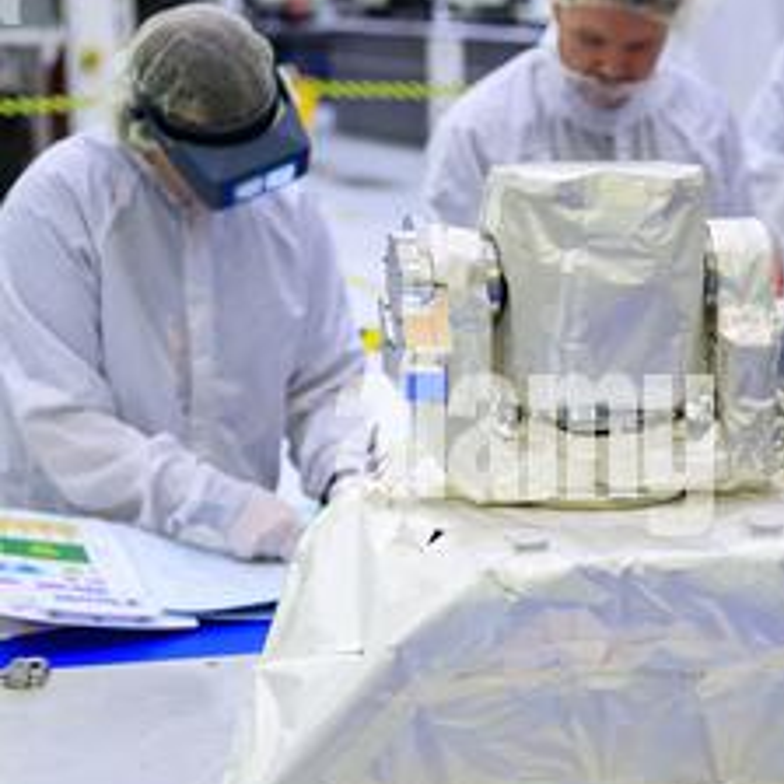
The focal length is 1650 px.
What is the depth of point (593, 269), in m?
1.217
